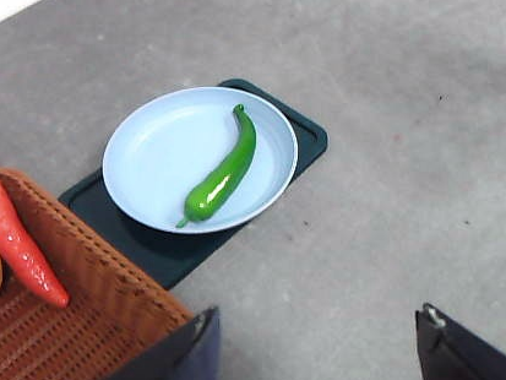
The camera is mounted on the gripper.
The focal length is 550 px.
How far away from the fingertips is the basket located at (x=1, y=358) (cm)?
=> I estimate 43.9 cm.
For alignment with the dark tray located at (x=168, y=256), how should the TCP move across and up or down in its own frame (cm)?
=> The gripper should go 14.7 cm left and 15.7 cm down.
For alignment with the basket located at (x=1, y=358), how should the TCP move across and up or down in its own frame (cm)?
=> The in-plane displacement from the gripper axis to the basket located at (x=1, y=358) amounts to 26.4 cm left and 20.4 cm down.
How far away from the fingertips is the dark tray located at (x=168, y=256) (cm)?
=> I estimate 43.8 cm.
